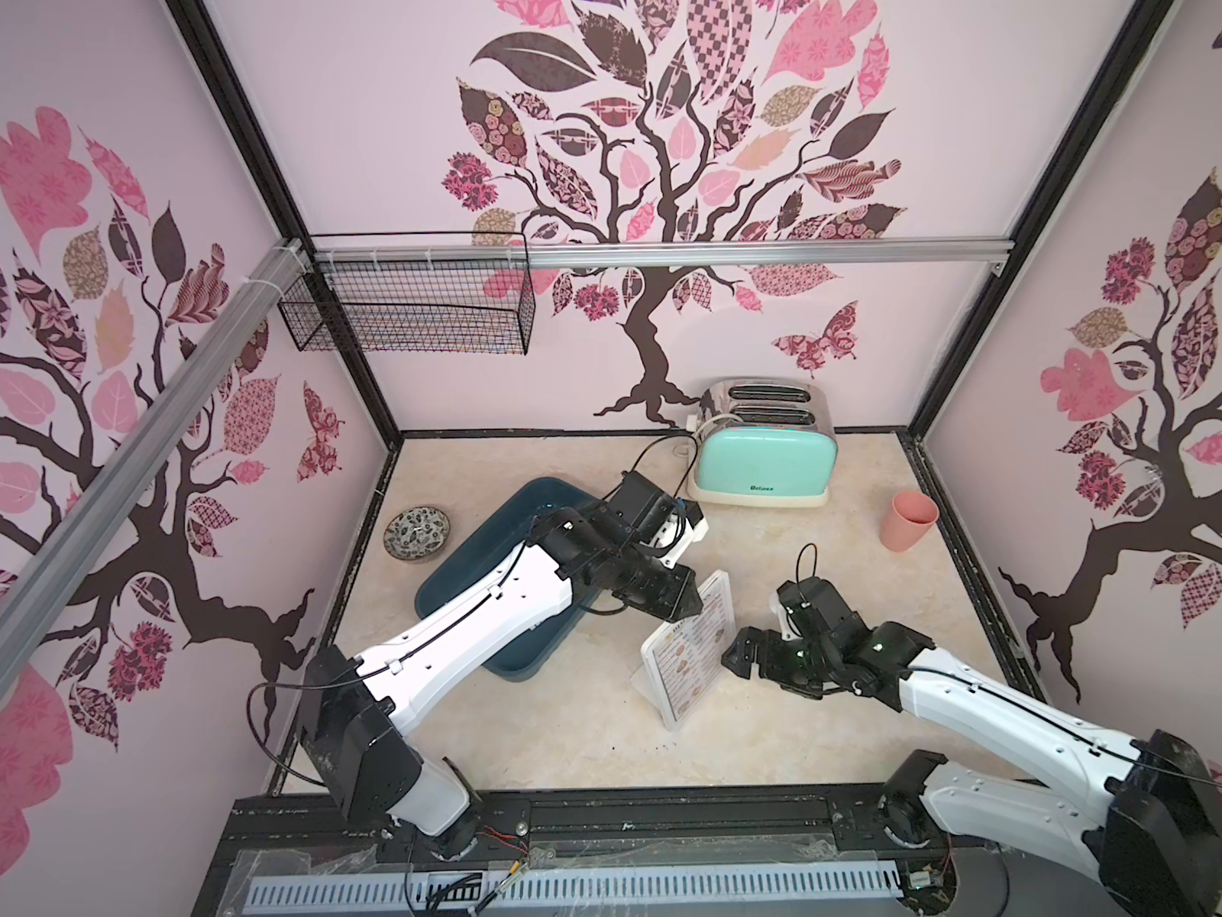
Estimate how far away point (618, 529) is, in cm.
57.4
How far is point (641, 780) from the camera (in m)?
0.80
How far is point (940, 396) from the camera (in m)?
1.18
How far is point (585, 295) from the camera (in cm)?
103.0
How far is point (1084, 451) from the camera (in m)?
0.83
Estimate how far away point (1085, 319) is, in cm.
82.5
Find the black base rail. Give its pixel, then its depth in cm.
(694, 832), 75.4 cm
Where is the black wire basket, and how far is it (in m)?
(392, 293), 0.963 m
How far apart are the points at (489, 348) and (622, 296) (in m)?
0.29
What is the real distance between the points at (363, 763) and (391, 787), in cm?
6.9
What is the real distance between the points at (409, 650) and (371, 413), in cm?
88.1
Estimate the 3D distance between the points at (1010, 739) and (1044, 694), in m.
0.57
